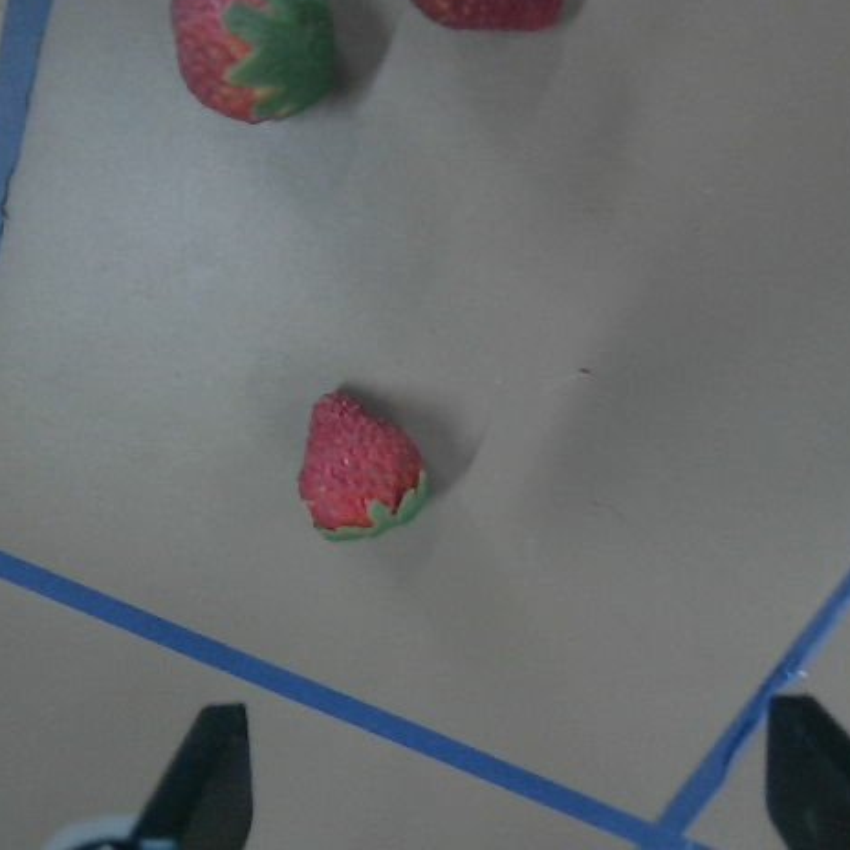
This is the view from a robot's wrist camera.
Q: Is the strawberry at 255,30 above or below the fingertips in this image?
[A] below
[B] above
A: B
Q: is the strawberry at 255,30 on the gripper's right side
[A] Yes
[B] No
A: B
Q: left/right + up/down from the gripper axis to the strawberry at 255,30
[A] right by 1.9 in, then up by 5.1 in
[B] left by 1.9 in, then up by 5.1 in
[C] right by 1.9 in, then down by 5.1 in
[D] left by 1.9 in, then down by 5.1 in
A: B
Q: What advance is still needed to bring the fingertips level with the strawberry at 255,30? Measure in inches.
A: 0.6 in
